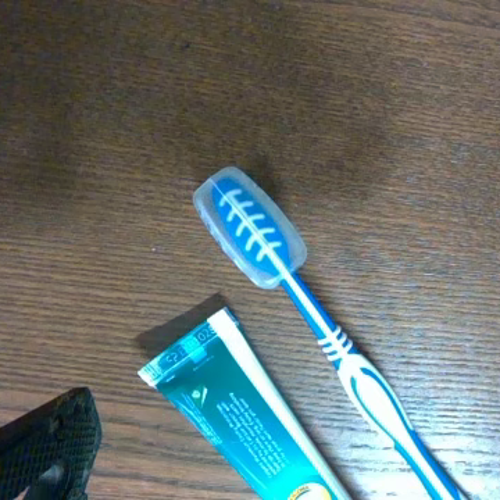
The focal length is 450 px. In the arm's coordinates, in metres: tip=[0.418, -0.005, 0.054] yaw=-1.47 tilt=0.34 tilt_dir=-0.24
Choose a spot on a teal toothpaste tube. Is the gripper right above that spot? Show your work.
Teal toothpaste tube: pixel (209, 375)
Going straight down, the gripper lands at: (294, 330)
Error right in the image ≈ -0.027 m
Error up in the image ≈ -0.012 m
Image right, in the arm's axes = (cos(yaw), sin(yaw)) = (cos(-1.47), sin(-1.47)) = (0.101, -0.995)
Image up, in the arm's axes = (-sin(yaw), cos(yaw)) = (0.995, 0.101)
Move = error right * image right + error up * image up = -0.027 * (0.101, -0.995) + (-0.012) * (0.995, 0.101) = (-0.015, 0.026) m
New position = tip + move = (0.418, -0.005) + (-0.015, 0.026) = (0.403, 0.021) m
Distance to move = sqrt((-0.015)^2 + 0.026^2) = 0.030 m
Lined up (within 0.02 m)? 0.030 >= 0.02, so no
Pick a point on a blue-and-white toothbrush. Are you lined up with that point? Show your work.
Blue-and-white toothbrush: pixel (254, 234)
Going straight down, the gripper lands at: (294, 330)
Error right in the image ≈ -0.013 m
Error up in the image ≈ 0.034 m
Image right, in the arm's axes = (cos(yaw), sin(yaw)) = (cos(-1.47), sin(-1.47)) = (0.101, -0.995)
Image up, in the arm's axes = (-sin(yaw), cos(yaw)) = (0.995, 0.101)
Move = error right * image right + error up * image up = -0.013 * (0.101, -0.995) + 0.034 * (0.995, 0.101) = (0.033, 0.016) m
New position = tip + move = (0.418, -0.005) + (0.033, 0.016) = (0.451, 0.011) m
Distance to move = sqrt(0.033^2 + 0.016^2) = 0.037 m
Lined up (within 0.02 m)? 0.037 >= 0.02, so no
